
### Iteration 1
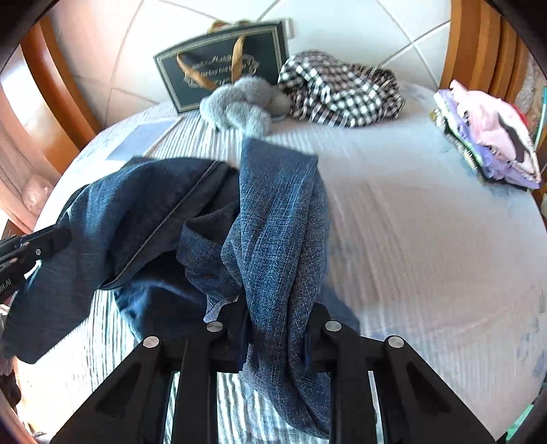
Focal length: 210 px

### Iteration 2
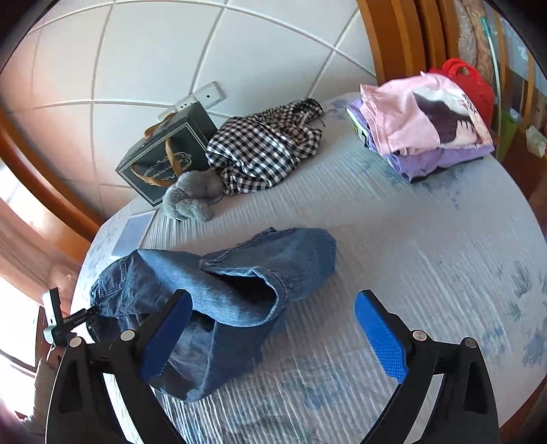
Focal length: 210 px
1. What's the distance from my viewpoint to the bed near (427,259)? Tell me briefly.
The range from the camera to the bed near (427,259) is 0.23 metres.
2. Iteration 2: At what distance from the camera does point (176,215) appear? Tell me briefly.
Point (176,215) lies at roughly 0.44 metres from the camera.
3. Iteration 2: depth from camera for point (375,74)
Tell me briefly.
Point (375,74) sits 0.62 metres from the camera.
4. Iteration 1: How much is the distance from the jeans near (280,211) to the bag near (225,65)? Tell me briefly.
As the crow flies, the jeans near (280,211) to the bag near (225,65) is 0.40 metres.
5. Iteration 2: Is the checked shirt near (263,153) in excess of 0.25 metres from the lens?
Yes
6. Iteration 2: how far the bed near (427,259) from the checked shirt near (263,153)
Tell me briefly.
The Euclidean distance from the bed near (427,259) to the checked shirt near (263,153) measures 0.35 metres.
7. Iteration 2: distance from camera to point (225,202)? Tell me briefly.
In camera coordinates, point (225,202) has a depth of 0.45 metres.
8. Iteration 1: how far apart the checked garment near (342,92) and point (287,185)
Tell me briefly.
Between the checked garment near (342,92) and point (287,185), the distance is 0.29 metres.
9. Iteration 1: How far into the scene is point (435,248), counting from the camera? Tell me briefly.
The camera is separated from point (435,248) by 0.19 metres.
